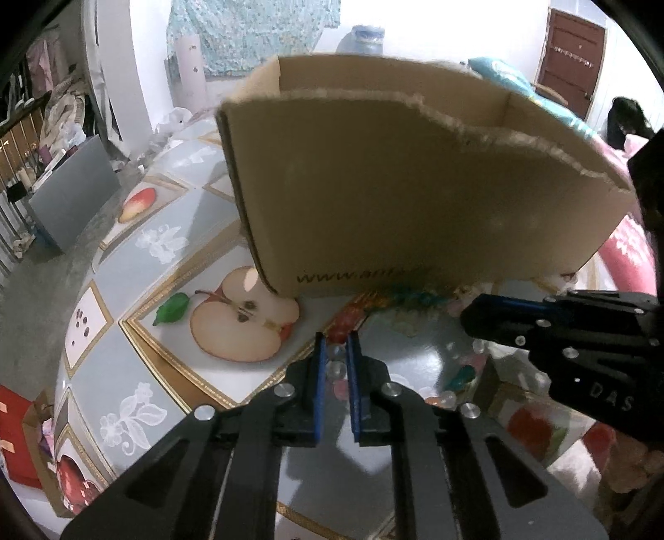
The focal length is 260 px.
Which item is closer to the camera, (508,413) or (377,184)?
(377,184)

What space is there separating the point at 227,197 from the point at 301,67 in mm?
169

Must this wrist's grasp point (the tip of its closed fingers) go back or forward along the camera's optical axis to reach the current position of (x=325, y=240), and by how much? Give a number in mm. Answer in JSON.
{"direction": "back", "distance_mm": 21}

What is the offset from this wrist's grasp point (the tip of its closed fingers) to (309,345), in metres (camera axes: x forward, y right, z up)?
(0.004, -0.012, 0.000)

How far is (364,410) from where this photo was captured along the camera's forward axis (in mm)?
71

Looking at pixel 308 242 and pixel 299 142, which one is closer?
pixel 299 142

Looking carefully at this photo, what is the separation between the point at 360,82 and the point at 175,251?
0.25m

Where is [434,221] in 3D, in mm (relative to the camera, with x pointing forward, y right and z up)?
(104, 45, 26)

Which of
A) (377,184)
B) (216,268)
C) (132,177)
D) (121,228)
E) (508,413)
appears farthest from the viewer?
(132,177)

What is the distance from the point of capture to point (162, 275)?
0.16 meters

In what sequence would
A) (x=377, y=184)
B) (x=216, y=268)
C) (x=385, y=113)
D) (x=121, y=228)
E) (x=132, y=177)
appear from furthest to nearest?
(x=132, y=177), (x=121, y=228), (x=216, y=268), (x=377, y=184), (x=385, y=113)

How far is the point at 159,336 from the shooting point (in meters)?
0.13

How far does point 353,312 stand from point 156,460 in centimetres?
12.3

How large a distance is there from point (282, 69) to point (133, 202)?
0.22 metres

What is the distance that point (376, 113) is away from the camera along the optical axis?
2.48 inches

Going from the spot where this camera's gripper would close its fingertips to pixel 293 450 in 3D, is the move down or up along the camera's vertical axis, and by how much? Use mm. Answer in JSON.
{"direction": "down", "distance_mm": 47}

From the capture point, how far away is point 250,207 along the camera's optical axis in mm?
92

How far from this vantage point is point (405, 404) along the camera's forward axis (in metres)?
0.07

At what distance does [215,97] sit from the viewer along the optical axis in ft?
4.88

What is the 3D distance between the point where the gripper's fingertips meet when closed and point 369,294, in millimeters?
41

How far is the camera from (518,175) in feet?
0.26

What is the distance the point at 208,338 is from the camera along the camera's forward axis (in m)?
0.13

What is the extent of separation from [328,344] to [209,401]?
7.3cm

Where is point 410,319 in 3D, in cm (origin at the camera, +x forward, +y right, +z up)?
(14.5, 4.6, -2.3)

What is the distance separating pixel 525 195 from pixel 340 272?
0.336 feet

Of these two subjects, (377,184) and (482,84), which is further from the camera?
(482,84)

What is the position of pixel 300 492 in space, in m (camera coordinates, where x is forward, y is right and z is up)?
(0.089, -0.015, -0.100)
